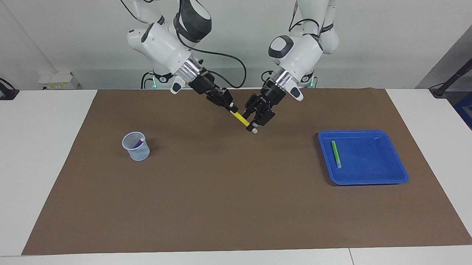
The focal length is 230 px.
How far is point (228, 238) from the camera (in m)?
0.81
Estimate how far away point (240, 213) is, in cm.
86.0
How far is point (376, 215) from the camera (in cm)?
86.4
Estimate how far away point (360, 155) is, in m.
1.02
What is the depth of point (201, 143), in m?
1.04
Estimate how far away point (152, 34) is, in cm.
60.5
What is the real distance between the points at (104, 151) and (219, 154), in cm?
51.0
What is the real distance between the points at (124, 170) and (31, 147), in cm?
45.1
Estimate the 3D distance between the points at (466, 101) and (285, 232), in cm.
243.5
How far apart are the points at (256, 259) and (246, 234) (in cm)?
8.5
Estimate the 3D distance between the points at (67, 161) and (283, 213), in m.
0.93
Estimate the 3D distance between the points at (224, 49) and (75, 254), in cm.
152.0
